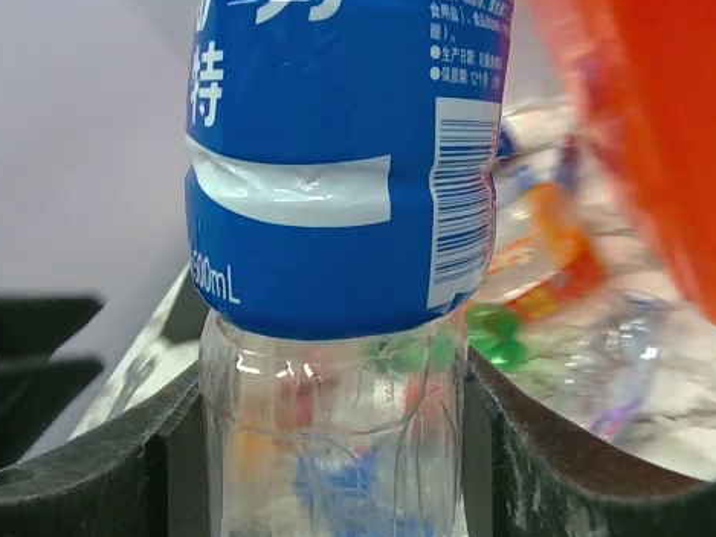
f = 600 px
<question>What is the depth value of the spot at (318, 55), in m?</question>
<answer>It's roughly 0.084 m from the lens.</answer>
<question>Estimate the distance from the camera to the spot at (620, 191). In m, please.</question>
<answer>0.509 m, roughly.</answer>
<question>distance camera the spot at (234, 124)
In m, please.</question>
<answer>About 0.090 m.</answer>
<question>Checking: how far is the spot at (440, 185) from the spot at (147, 511), in m?</question>
<answer>approx 0.064 m</answer>
<question>What distance is the spot at (147, 511) from the camera at, in m?</question>
<answer>The spot at (147, 511) sits about 0.083 m away.</answer>
<question>How far from the camera would you say the spot at (348, 287) is, in m?</question>
<answer>Roughly 0.093 m.</answer>
<question>Work out how far the spot at (486, 533) is from the camera's viewpoint. In m, please.</question>
<answer>Close to 0.103 m.</answer>
<question>Tell me how far into the scene the spot at (440, 185) sits, measured from the camera. In m, please.</question>
<answer>It's roughly 0.094 m from the lens.</answer>
